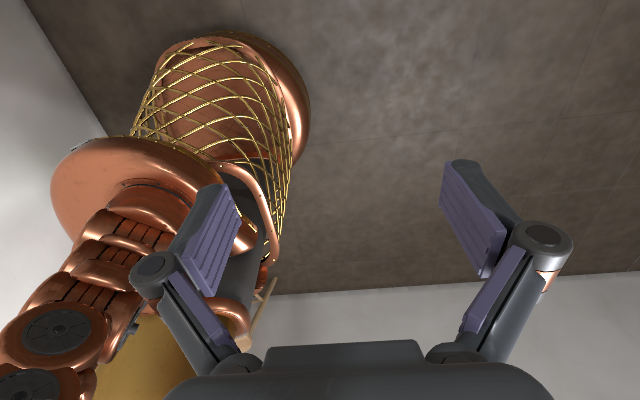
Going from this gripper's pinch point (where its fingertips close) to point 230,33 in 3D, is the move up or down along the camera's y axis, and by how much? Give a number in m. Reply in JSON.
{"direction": "up", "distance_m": 0.541}

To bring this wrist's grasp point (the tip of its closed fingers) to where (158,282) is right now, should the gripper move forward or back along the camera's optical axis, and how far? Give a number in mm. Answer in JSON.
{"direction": "back", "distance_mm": 45}

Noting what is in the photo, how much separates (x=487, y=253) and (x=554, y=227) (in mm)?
20

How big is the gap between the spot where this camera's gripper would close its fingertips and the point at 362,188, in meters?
1.308

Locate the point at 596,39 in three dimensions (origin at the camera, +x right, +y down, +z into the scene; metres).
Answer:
(0.976, -0.567, 1.023)

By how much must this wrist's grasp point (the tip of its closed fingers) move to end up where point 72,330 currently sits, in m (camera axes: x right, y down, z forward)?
(-0.281, 0.148, 0.185)

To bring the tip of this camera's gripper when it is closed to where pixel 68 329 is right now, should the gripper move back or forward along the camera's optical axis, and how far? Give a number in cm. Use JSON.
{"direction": "forward", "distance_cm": 18.2}

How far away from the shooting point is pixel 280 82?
0.932 meters

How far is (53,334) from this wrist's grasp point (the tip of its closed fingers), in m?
0.366

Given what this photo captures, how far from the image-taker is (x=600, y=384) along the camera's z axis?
138.0cm

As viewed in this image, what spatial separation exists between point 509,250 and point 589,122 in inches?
62.71

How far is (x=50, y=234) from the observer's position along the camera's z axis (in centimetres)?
97.8

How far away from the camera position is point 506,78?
43.52 inches

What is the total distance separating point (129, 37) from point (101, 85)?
24.2 cm

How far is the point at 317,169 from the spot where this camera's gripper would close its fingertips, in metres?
1.233

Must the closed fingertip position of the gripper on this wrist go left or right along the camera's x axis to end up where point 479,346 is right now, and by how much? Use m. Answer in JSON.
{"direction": "right", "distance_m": 0.032}

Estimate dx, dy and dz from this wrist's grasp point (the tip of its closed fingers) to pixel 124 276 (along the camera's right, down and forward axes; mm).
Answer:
(-283, 111, 273)

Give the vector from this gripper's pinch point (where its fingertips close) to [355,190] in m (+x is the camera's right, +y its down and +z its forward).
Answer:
(0.169, -0.044, 1.299)

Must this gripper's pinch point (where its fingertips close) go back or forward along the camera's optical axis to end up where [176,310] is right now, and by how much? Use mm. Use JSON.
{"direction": "back", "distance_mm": 49}

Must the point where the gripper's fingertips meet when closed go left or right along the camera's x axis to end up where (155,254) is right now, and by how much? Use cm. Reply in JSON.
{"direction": "left", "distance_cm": 6.4}
